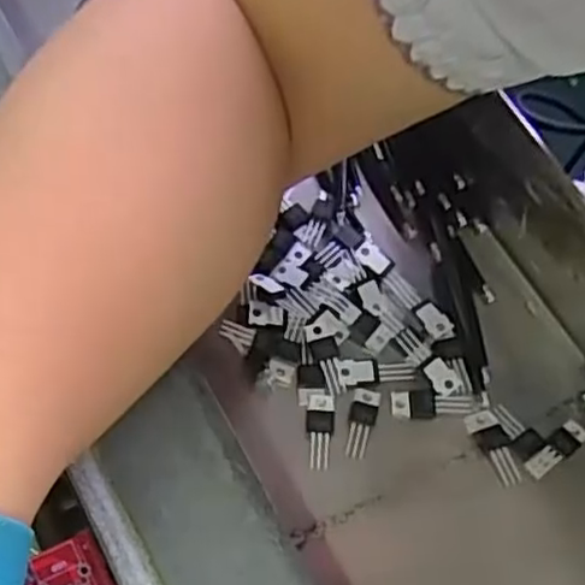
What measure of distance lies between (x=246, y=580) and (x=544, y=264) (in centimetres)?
18.4

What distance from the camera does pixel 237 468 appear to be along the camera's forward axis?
0.703 feet

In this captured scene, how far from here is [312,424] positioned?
0.931 ft

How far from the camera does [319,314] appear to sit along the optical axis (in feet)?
1.000

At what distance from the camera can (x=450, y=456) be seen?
0.962ft

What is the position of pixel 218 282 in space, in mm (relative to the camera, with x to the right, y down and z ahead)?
(-21, -2, 216)

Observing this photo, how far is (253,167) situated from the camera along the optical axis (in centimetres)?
22.4

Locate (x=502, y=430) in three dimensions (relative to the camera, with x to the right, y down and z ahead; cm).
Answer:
(7.5, 5.3, 29.6)

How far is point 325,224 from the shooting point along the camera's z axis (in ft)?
1.078

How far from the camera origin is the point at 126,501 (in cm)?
20.6

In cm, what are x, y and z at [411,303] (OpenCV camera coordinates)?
(4.4, 0.7, 31.6)

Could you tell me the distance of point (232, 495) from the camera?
0.209 m

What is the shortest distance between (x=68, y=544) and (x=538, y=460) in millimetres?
176

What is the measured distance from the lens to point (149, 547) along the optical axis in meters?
0.201

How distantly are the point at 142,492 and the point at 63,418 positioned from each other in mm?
46

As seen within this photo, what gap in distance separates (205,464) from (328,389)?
0.088m
